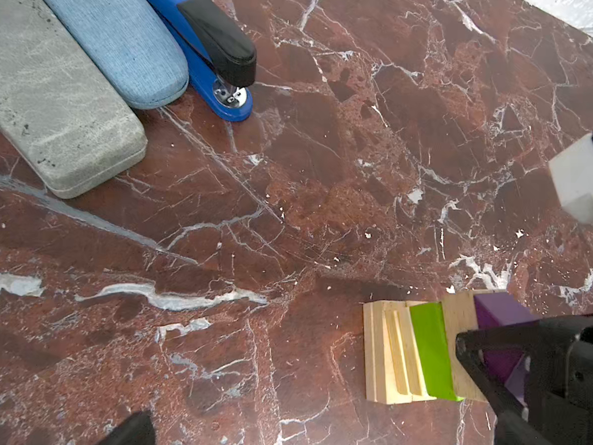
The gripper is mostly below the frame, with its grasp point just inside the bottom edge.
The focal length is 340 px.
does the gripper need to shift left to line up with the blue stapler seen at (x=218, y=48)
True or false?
True
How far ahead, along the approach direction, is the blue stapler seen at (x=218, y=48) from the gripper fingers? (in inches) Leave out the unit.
8.5
